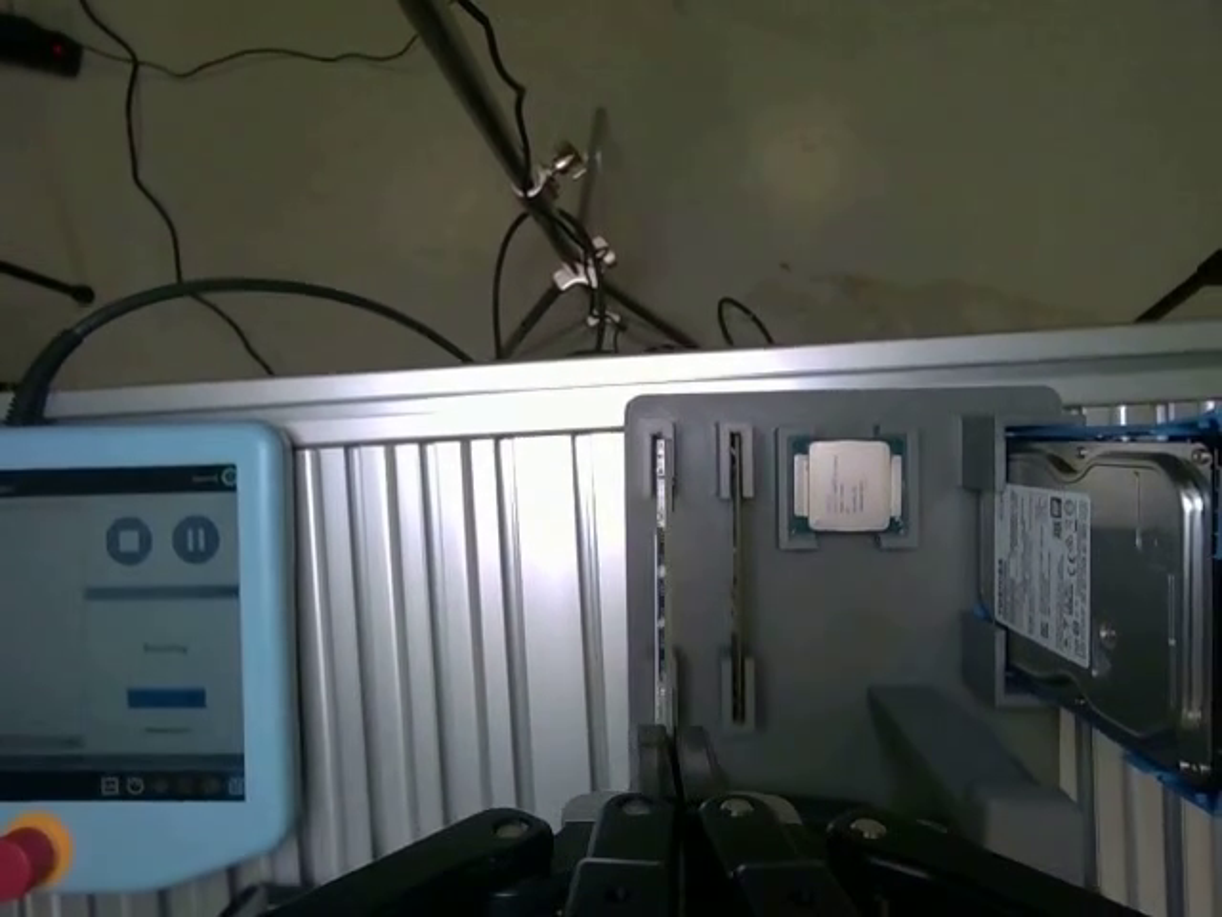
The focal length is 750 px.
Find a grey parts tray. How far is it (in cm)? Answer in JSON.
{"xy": [842, 612], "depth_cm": 36.9}
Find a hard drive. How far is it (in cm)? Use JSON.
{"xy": [1121, 581], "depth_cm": 24.7}
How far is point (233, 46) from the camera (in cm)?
125.9
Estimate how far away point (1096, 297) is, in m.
1.173
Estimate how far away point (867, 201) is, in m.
1.203
